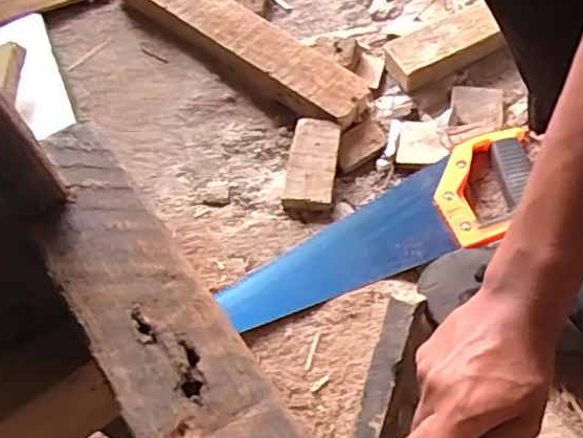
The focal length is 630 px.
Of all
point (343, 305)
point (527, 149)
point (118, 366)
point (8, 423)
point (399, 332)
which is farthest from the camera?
point (527, 149)

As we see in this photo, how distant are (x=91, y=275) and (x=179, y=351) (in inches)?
1.54

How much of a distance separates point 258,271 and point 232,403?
0.431 metres

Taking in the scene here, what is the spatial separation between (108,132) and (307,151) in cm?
23.0

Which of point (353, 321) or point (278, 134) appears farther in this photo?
point (278, 134)

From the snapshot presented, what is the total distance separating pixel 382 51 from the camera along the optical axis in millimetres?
781

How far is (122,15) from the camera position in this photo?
2.691ft

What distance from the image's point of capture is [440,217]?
625 mm

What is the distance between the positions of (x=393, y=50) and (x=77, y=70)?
14.88 inches

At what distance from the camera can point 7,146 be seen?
0.637ft

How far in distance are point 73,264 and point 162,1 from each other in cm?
64.4

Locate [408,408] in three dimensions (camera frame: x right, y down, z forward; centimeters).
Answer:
(9.8, 15.7, 51.9)

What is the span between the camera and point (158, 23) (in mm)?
793

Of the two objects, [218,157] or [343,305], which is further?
[218,157]

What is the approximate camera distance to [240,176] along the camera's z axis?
684mm

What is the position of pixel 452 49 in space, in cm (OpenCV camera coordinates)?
(19.0, -19.9, 72.4)

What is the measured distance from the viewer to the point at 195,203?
670mm

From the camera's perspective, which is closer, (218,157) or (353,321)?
(353,321)

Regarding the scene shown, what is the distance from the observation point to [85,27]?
818mm

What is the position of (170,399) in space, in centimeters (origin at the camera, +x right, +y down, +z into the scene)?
(-3.3, 5.0, 17.9)

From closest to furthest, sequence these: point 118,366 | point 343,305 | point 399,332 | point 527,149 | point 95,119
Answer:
point 118,366 → point 399,332 → point 343,305 → point 527,149 → point 95,119

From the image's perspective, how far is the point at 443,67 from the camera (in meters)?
0.729

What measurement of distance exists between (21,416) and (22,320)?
35mm
